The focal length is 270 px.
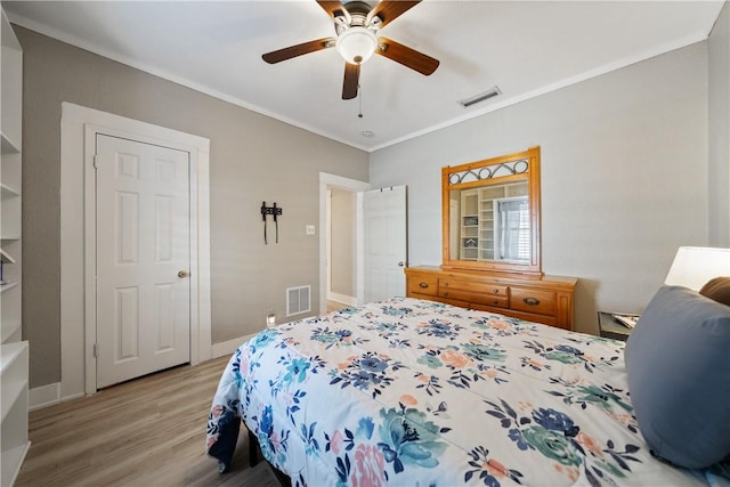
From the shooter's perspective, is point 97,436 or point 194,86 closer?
point 97,436

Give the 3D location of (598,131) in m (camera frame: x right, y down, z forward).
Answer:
(2.06, -0.99, 2.38)

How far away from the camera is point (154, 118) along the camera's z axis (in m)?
2.38

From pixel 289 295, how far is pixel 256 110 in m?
2.19

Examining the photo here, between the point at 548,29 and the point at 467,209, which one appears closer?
the point at 548,29

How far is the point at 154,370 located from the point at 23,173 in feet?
5.75

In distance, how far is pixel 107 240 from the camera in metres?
2.15

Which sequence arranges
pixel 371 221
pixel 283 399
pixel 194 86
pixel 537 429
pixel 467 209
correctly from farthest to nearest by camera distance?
pixel 371 221
pixel 467 209
pixel 194 86
pixel 283 399
pixel 537 429

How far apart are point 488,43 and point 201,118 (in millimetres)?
2641

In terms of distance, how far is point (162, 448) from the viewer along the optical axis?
1.57 metres

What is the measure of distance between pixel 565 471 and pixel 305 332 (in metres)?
1.17

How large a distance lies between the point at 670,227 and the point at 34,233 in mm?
4690

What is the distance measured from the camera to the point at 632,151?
2229 millimetres

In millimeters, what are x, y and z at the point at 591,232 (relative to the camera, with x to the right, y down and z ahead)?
(2036, -103, 2416)

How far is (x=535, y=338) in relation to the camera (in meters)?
1.42

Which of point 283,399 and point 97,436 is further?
point 97,436

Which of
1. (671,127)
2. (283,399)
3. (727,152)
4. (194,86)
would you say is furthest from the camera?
(194,86)

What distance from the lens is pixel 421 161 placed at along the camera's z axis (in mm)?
3654

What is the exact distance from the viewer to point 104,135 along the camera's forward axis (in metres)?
2.14

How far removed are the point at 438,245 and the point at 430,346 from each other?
2285 millimetres

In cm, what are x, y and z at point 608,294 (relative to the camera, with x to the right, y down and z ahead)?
(212, 45, 233)

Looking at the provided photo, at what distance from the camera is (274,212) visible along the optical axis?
10.4 ft

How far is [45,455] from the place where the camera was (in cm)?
152
